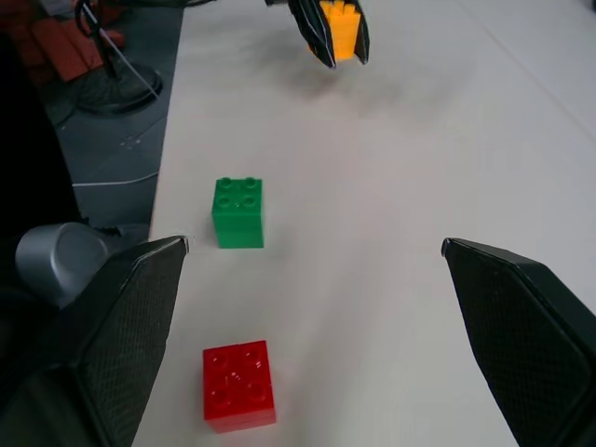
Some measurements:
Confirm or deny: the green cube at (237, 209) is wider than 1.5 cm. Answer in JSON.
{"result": true}
